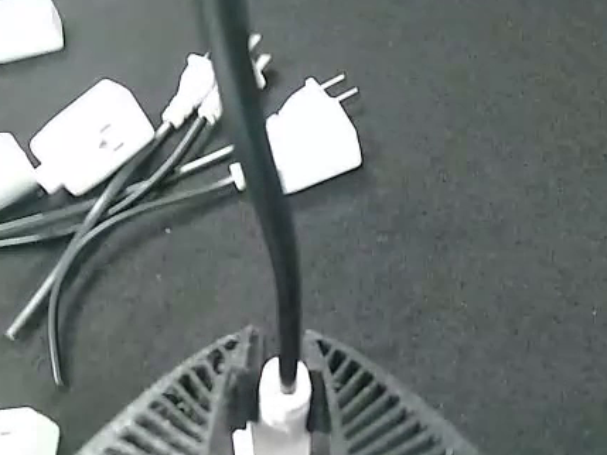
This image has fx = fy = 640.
Q1. Given 70 cm, is the spot at pixel (453, 91) nearer the camera than that? (yes/no)
A1. Yes.

Q2. Can you measure the spot at pixel (575, 390) to the spot at pixel (606, 307), in centimeters? Roughly is fine.
A2. 3 cm.

Q3. What's the range from the camera to the spot at pixel (33, 409), in centimeters? Roughly is fine.
A3. 23 cm.

